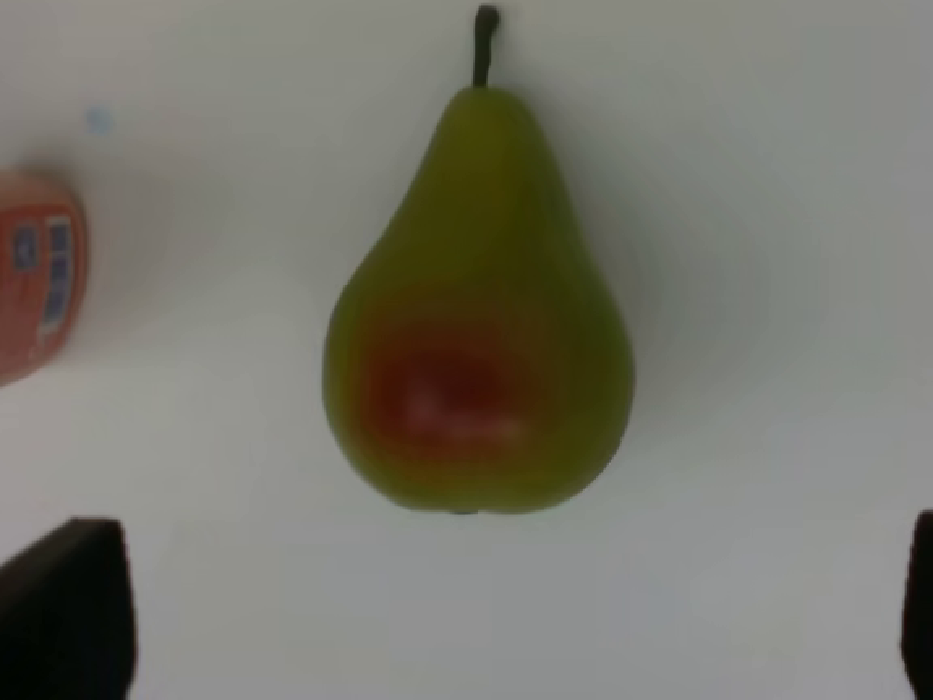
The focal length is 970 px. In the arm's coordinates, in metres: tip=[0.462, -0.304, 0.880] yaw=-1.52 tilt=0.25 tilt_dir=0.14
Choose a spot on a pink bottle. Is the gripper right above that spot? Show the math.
Pink bottle: at (25, 279)
Where the gripper would land: (522, 412)
Gap right in the picture: about -0.120 m
Gap up in the picture: about 0.023 m
Picture right, in the arm's axes = (cos(yaw), sin(yaw)) = (cos(-1.52), sin(-1.52)) = (0.051, -0.999)
Picture up, in the arm's axes = (-sin(yaw), cos(yaw)) = (0.999, 0.051)
Move = gap right * picture right + gap up * picture up = -0.120 * (0.051, -0.999) + 0.023 * (0.999, 0.051) = (0.017, 0.121) m
Goal = tip + move = (0.462, -0.304) + (0.017, 0.121) = (0.479, -0.183) m
Length of the move = sqrt(0.017^2 + 0.121^2) = 0.122 m
Lined up (within 0.02 m)? 0.122 >= 0.02, so no
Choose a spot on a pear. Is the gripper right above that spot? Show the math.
Pear: at (477, 329)
Where the gripper would land: (522, 412)
Gap right in the picture: about -0.009 m
Gap up in the picture: about 0.016 m
Picture right, in the arm's axes = (cos(yaw), sin(yaw)) = (cos(-1.52), sin(-1.52)) = (0.051, -0.999)
Picture up, in the arm's axes = (-sin(yaw), cos(yaw)) = (0.999, 0.051)
Move = gap right * picture right + gap up * picture up = -0.009 * (0.051, -0.999) + 0.016 * (0.999, 0.051) = (0.016, 0.010) m
Goal = tip + move = (0.462, -0.304) + (0.016, 0.010) = (0.478, -0.294) m
Length of the move = sqrt(0.016^2 + 0.010^2) = 0.019 m
Lined up (within 0.02 m)? 0.019 < 0.02, so yes
